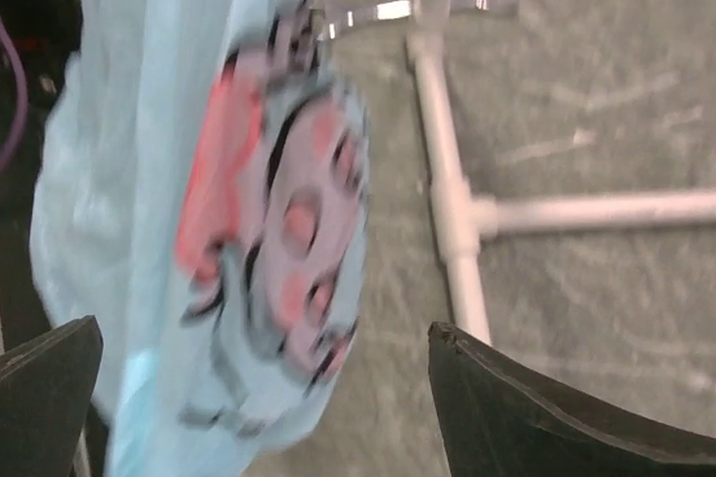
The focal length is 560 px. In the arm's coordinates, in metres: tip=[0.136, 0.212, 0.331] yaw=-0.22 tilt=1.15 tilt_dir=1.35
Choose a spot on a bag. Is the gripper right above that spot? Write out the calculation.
Bag: at (200, 193)
Going straight down, the gripper lands at: (267, 357)
Error right in the image ~ -0.019 m
Error up in the image ~ 0.046 m
Image right, in the arm's axes = (cos(yaw), sin(yaw)) = (cos(-0.22), sin(-0.22)) = (0.976, -0.218)
Image up, in the arm's axes = (-sin(yaw), cos(yaw)) = (0.218, 0.976)
Move = error right * image right + error up * image up = -0.019 * (0.976, -0.218) + 0.046 * (0.218, 0.976) = (-0.009, 0.049) m
Target = tip + move = (0.136, 0.212) + (-0.009, 0.049) = (0.127, 0.261) m
Distance to move = sqrt((-0.009)**2 + 0.049**2) = 0.050 m
Lined up (within 0.02 m)? 0.050 >= 0.02, so no
